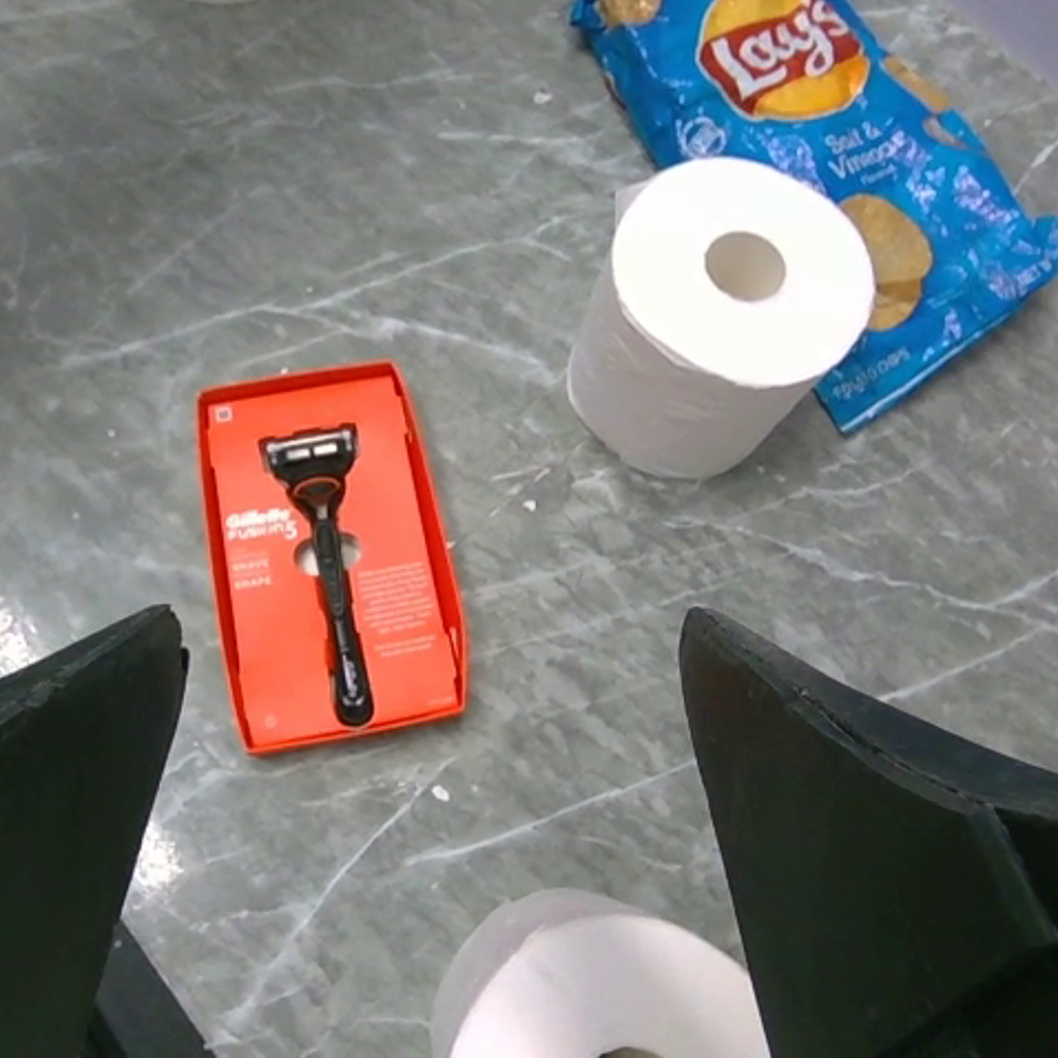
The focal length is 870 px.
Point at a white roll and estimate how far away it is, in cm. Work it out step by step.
Position in the image: (735, 288)
Endpoints: (588, 427), (815, 194)
Apparent span = √((815 − 588)² + (427 − 194)²) = 325 px
True span ≈ 14.4 cm
Depth = focal length × true span ÷ apparent span = 870 × 14.4 ÷ 325 = 38.5 cm
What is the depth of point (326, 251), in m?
0.468
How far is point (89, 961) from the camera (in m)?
0.113
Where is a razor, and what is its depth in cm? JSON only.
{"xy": [313, 461], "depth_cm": 41.0}
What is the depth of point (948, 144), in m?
0.474
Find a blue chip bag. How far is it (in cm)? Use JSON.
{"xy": [784, 83], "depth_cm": 47.5}
